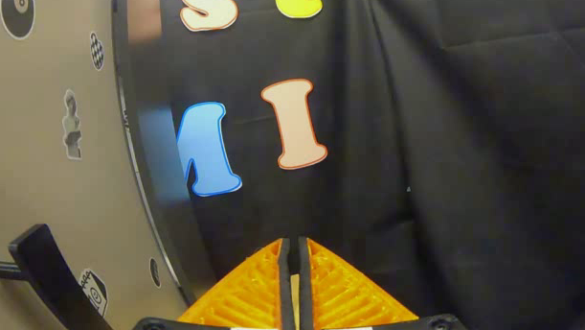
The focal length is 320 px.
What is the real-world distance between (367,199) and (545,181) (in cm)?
59.1

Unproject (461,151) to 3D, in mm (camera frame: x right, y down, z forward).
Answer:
(492, -29, 806)

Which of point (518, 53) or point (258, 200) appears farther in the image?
point (258, 200)

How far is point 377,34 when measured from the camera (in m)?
0.94

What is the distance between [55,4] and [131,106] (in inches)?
7.70

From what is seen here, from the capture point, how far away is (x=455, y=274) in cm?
88.2

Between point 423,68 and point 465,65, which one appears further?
point 423,68

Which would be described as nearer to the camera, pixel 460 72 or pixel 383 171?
pixel 460 72

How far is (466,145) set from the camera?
2.586 feet

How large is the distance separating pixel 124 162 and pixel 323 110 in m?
0.75

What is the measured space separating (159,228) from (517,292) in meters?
1.01

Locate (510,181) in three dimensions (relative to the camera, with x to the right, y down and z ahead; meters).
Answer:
(0.602, 0.081, 0.702)

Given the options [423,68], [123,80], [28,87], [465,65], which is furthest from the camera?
[423,68]

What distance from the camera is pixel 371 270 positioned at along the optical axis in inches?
43.61

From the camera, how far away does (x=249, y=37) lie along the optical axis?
0.89 metres

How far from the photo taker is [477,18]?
2.052 ft

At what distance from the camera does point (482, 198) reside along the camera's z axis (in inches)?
30.77

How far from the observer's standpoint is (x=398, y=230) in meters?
1.05

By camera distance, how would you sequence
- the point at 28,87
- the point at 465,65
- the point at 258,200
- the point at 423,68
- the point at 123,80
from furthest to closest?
the point at 258,200 → the point at 423,68 → the point at 465,65 → the point at 123,80 → the point at 28,87

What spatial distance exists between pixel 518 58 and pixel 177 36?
0.97 metres

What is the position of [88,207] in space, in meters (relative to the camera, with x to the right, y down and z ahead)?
(-0.175, 0.050, 0.224)

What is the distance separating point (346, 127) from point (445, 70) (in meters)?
0.39

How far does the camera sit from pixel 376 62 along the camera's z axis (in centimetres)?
95.4
